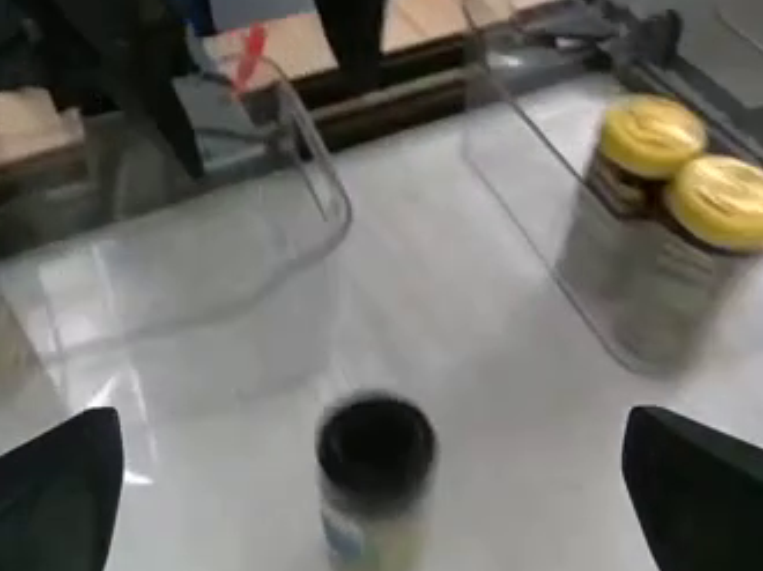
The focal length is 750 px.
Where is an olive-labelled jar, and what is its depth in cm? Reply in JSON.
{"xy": [727, 204], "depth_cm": 33.1}
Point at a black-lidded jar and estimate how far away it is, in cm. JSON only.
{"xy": [378, 438], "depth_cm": 27.5}
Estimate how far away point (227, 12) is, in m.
2.260
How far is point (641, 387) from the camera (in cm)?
40.5
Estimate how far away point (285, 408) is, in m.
0.407
